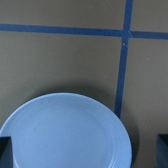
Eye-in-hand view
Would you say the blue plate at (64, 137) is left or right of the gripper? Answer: Left
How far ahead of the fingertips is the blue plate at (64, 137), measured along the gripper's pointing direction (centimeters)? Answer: About 19.4 centimetres
